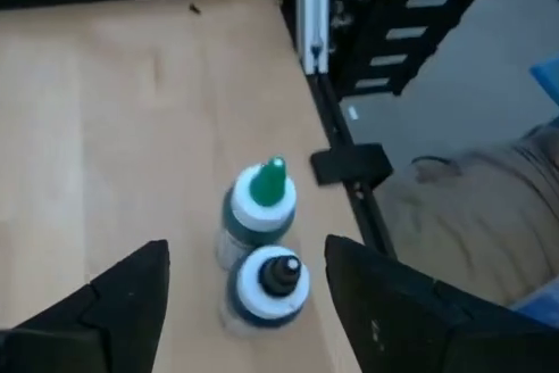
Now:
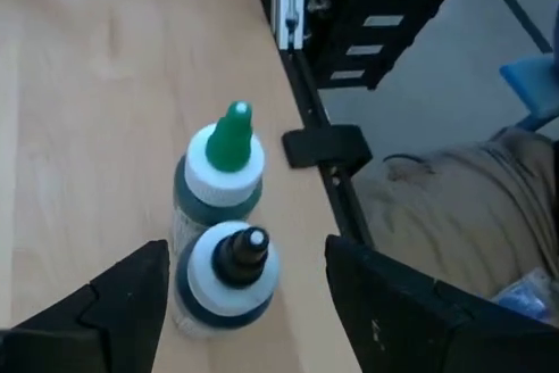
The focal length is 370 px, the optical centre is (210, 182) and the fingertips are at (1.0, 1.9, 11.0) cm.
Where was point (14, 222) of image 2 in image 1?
[83, 237]
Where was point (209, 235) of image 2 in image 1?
[255, 256]
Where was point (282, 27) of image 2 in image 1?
[307, 53]
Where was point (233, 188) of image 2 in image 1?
[271, 218]
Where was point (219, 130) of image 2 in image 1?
[261, 175]
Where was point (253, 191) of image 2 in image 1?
[287, 219]
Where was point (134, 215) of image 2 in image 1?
[182, 230]
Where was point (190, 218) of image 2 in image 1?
[236, 240]
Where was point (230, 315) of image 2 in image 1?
[270, 318]
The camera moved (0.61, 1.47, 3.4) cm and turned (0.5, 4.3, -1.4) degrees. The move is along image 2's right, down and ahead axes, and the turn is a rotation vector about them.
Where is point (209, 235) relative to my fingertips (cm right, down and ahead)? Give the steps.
Match in image 1: (255, 256)
Lens distortion: small
With the camera's turn undone = (255, 256) rotated by (-0.5, -4.3, 1.4) degrees = (225, 260)
Parallax in y = 260 - 235 = 25 px
Pixels from centre = 260 - 182 = 78 px
Depth = (focal length * move down - pixels from centre * move ahead) / parallax = (370 * 1.47 - 78 * 3.4) / 25 = (543.9 - 265.2) / 25 = 278.7 / 25 = 11.1 cm
Right of the camera = (x - centre x) * depth / focal length = (209 - 210) * 11.1 / 370 = 0.0 cm
Down from the camera = (y - centre y) * depth / focal length = (235 - 182) * 11.1 / 370 = 1.6 cm
From the fingertips = (right, down, depth) - fingertips = (0.0, 1.6, 11.1) - (1.0, 1.9, 11.0) = (-1.0, -0.3, 0.1) cm
Would closing now pinch that exact spot? yes
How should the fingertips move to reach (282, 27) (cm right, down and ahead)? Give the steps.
Match in image 1: (307, 53)
Lens distortion: small
With the camera's turn undone = (307, 53) rotated by (-0.5, -4.3, 1.4) degrees = (281, 61)
Parallax in y = 61 - 27 = 34 px
Pixels from centre = 61 - 182 = -121 px
Depth = (focal length * move down - pixels from centre * move ahead) / parallax = (370 * 1.47 - (-121) * 3.4) / 34 = (543.9 - (-411.4)) / 34 = 955.3 / 34 = 28.1 cm
Right of the camera = (x - centre x) * depth / focal length = (282 - 210) * 28.1 / 370 = 5.5 cm
Down from the camera = (y - centre y) * depth / focal length = (27 - 182) * 28.1 / 370 = -11.8 cm
From the fingertips = (right, down, depth) - fingertips = (5.5, -11.8, 28.1) - (1.0, 1.9, 11.0) = (4.5, -13.7, 17.1) cm
Would closing now pinch that exact spot? no
